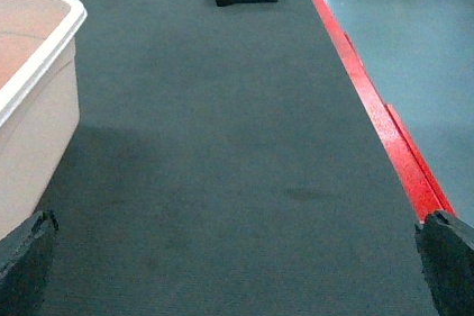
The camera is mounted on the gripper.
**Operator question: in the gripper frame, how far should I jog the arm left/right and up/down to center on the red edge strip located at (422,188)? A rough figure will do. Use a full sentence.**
To line the gripper up with the red edge strip located at (422,188) in its own frame, it should move 21 cm to the right and 21 cm down.

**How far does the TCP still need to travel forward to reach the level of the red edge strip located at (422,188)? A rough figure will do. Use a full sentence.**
The approach depth from the fingertips to the red edge strip located at (422,188) is about 28 cm.

